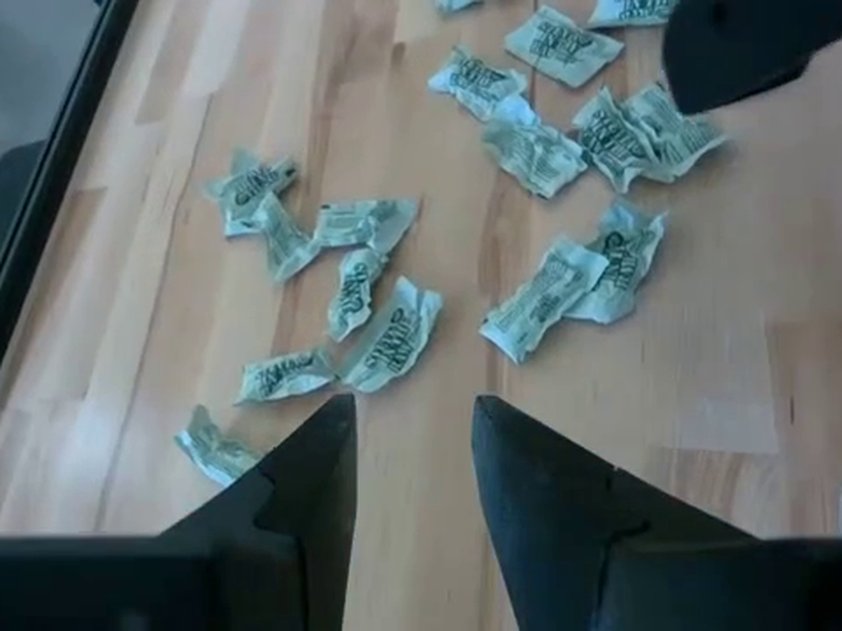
Does moving the green-white paper packet at x=385, y=353 rightward, as the camera sees it, eat into the gap between it and the pale green packet at x=630, y=230?
Answer: yes
To close the horizontal gap between the pale green packet at x=630, y=230 and the gripper by moving only the gripper, should it be shifted left or right?
Answer: right
